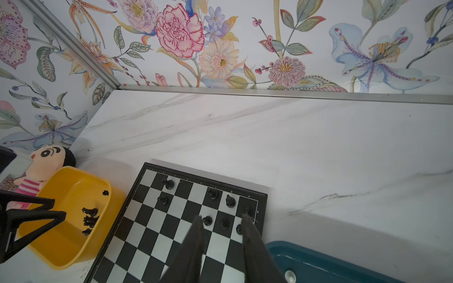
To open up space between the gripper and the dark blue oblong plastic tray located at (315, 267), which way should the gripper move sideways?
left
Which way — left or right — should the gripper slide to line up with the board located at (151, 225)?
left
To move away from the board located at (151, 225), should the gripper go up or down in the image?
up
